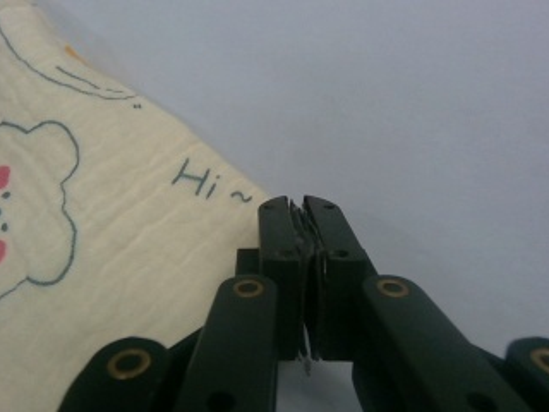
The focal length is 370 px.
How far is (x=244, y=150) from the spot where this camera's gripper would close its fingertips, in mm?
38

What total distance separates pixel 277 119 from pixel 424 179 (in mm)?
56

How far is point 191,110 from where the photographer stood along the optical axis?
0.142 meters

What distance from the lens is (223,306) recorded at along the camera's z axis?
66 millimetres

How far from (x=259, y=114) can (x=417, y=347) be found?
104 millimetres

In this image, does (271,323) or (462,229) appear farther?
(462,229)

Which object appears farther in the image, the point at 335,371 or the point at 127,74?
the point at 127,74

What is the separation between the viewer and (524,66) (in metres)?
0.146

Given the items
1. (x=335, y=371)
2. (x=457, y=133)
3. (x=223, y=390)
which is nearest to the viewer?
(x=223, y=390)

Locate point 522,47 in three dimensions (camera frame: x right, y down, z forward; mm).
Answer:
(99, -63, 150)

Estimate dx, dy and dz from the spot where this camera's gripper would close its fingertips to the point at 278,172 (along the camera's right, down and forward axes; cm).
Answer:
(-0.4, -1.8, 1.7)

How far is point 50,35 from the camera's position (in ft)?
0.526

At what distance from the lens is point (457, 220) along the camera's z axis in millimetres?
121

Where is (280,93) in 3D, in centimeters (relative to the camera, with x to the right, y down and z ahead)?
(0.2, -4.3, 14.4)

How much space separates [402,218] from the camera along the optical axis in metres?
0.121

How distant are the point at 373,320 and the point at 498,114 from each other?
11.0 cm

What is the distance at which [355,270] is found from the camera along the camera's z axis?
0.249 ft

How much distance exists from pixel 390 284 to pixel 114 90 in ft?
0.437

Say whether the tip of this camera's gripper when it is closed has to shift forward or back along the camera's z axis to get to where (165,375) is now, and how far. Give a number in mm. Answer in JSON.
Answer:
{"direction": "back", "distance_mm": 59}

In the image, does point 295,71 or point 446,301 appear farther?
point 295,71

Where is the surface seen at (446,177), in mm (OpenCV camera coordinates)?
(58, -10, 127)

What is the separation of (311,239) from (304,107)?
6.8 cm

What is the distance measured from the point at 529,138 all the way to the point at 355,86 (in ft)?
0.208

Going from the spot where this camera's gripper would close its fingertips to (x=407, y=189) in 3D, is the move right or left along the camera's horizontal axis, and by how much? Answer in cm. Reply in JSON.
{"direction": "right", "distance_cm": 3.9}

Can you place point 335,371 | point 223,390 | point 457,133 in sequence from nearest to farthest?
point 223,390
point 335,371
point 457,133

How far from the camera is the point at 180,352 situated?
0.062 metres

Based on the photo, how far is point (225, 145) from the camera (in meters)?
0.132
